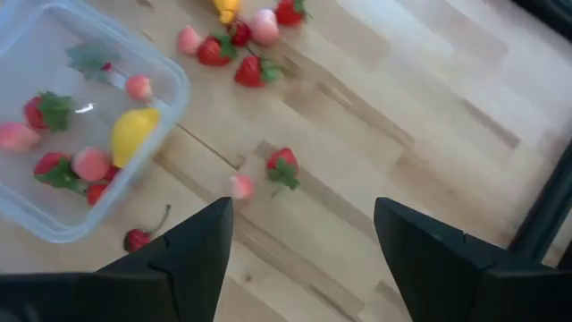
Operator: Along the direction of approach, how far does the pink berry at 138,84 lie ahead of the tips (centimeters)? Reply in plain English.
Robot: In the gripper's forward direction, the gap from the tips to the pink berry at 138,84 measures 19.2 cm.
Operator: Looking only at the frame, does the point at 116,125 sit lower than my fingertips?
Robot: No.
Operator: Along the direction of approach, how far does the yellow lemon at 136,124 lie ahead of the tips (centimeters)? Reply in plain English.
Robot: In the gripper's forward direction, the gap from the tips to the yellow lemon at 136,124 measures 15.9 cm.
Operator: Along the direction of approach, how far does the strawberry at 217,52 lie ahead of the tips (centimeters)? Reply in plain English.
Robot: In the gripper's forward direction, the gap from the tips to the strawberry at 217,52 measures 21.1 cm.
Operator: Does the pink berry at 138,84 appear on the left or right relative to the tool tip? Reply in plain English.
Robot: For alignment with the pink berry at 138,84, the direction of travel is left.
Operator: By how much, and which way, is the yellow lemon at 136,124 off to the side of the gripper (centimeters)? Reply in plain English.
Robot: Lining my fingers up with the yellow lemon at 136,124 takes a sideways move of 14.4 cm to the left.
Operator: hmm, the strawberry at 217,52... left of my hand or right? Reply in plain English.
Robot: To line up with the strawberry at 217,52, the gripper must shift left.
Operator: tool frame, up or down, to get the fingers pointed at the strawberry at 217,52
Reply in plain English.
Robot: To aim directly at the strawberry at 217,52, the end effector must shift, in its own frame, up.
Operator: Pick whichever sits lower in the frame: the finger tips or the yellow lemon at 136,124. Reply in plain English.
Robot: The finger tips are lower in the frame.
